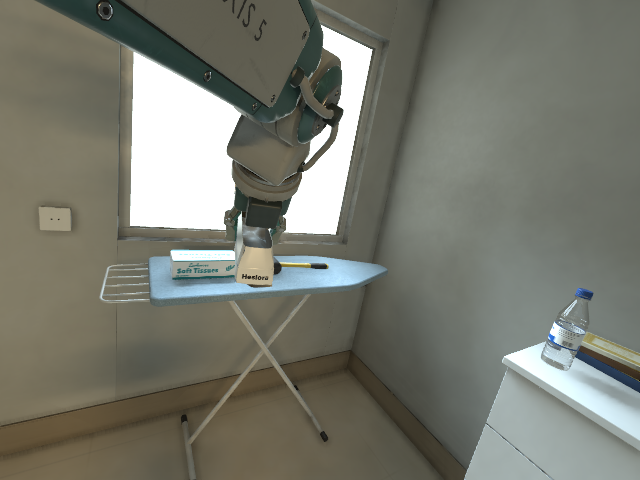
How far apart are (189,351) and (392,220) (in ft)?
4.32

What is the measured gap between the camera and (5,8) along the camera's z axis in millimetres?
854

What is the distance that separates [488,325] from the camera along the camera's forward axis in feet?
4.17

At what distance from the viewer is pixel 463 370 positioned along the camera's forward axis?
4.472 ft

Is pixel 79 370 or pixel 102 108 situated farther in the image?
pixel 79 370

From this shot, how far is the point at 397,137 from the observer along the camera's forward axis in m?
1.71

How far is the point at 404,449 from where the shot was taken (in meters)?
1.54

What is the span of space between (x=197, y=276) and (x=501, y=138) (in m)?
1.35

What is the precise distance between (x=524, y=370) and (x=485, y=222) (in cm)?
72.0

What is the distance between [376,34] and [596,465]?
1753mm

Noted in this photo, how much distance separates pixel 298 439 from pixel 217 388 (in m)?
0.51

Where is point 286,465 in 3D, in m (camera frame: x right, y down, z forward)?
(-0.154, 1.040, 1.352)

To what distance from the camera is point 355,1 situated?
135.3cm

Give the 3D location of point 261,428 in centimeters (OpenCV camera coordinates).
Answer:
(-30.2, 97.2, 151.2)

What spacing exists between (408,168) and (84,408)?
1.96 m

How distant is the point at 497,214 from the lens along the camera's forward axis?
4.103ft

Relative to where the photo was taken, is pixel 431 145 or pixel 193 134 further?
pixel 431 145

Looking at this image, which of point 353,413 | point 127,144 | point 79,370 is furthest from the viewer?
point 353,413

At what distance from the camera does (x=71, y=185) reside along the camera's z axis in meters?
1.05

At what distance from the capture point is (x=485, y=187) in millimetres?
1297

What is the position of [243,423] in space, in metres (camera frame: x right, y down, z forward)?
(-0.397, 0.952, 1.521)

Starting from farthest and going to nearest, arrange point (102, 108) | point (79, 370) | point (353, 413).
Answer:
point (353, 413), point (79, 370), point (102, 108)

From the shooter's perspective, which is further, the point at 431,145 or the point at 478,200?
the point at 431,145
